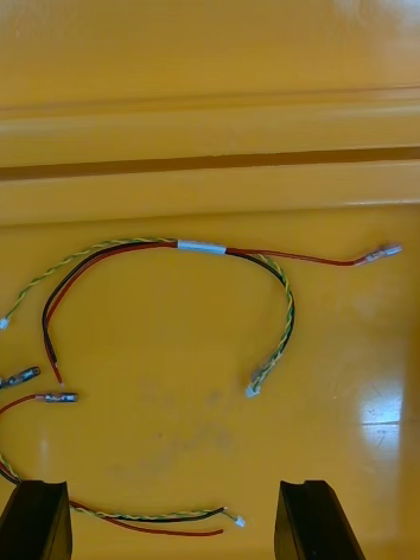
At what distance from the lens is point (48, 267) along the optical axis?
0.736 ft

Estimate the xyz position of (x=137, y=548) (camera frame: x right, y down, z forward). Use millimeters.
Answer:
(-46, 168, 292)

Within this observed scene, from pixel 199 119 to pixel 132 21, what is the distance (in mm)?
79

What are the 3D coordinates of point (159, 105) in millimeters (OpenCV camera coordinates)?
(-22, -76, 199)

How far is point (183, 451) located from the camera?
269 millimetres

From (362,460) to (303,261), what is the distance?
13.1cm

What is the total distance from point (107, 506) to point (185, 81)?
241mm

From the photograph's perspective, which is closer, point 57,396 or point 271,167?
point 271,167

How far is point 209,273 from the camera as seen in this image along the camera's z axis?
0.762ft

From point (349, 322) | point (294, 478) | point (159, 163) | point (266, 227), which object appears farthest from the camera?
point (294, 478)

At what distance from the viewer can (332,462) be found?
0.915 feet

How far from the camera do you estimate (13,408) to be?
0.824 feet

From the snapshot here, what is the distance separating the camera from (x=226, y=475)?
10.88 inches

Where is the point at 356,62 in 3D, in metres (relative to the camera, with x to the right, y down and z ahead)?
(0.063, -0.095, 0.204)

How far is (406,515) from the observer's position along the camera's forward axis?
0.977ft

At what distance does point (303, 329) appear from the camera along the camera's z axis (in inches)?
9.71

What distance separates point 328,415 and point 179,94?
0.187 meters

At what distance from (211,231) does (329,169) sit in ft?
0.267

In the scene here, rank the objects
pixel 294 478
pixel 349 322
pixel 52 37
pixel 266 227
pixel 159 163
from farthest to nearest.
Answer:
pixel 294 478, pixel 349 322, pixel 266 227, pixel 52 37, pixel 159 163

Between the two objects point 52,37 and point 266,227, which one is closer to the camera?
point 52,37

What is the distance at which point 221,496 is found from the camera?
282mm

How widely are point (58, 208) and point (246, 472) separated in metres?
0.198
